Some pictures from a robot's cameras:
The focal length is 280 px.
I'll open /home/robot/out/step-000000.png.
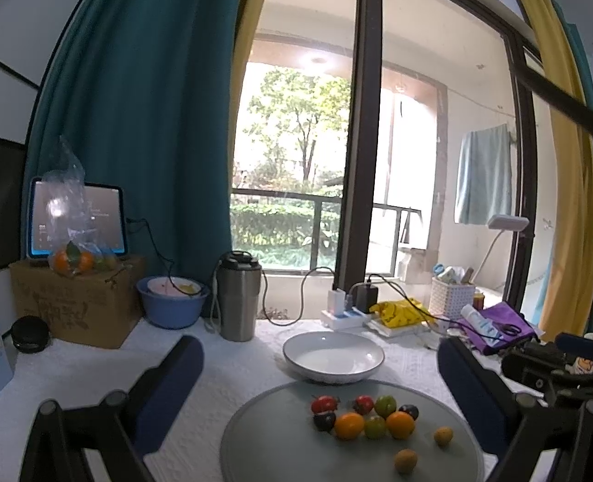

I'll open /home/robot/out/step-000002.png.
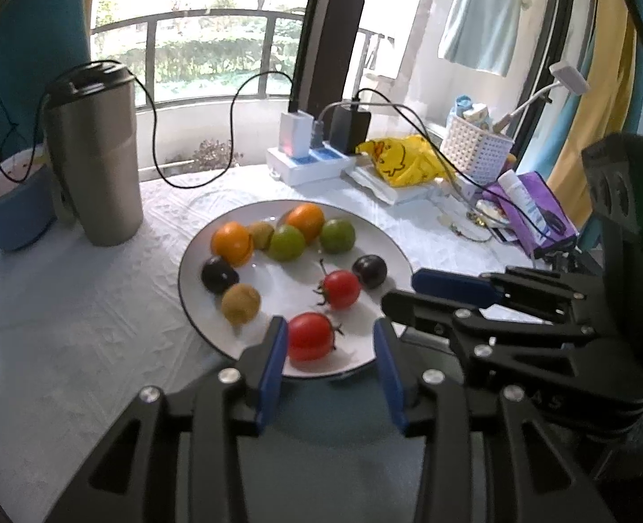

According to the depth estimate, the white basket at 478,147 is 35.8cm from the camera.
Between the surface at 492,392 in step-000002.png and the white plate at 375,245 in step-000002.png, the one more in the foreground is the surface at 492,392 in step-000002.png.
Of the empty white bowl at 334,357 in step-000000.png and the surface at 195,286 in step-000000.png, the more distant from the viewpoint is the surface at 195,286 in step-000000.png.
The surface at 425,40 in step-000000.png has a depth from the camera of 84.6cm.
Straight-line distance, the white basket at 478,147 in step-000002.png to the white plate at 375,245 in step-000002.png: 28.7cm.
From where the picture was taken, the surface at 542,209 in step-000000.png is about 130.0cm away.
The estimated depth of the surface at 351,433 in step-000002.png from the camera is 14.3cm.
